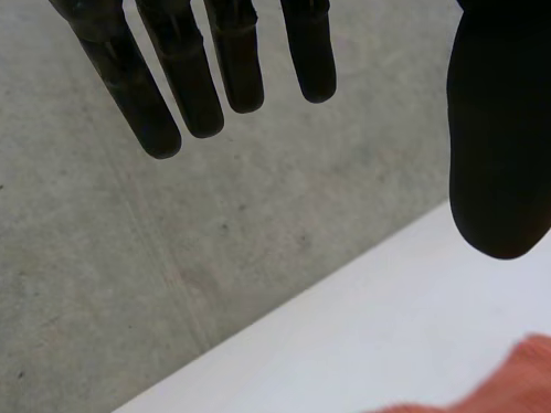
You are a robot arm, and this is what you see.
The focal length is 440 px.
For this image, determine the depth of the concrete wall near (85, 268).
about 583 millimeters
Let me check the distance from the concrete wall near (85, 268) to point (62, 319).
about 68 millimeters
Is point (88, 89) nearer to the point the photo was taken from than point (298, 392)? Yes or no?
no
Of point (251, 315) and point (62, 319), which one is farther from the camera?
point (251, 315)
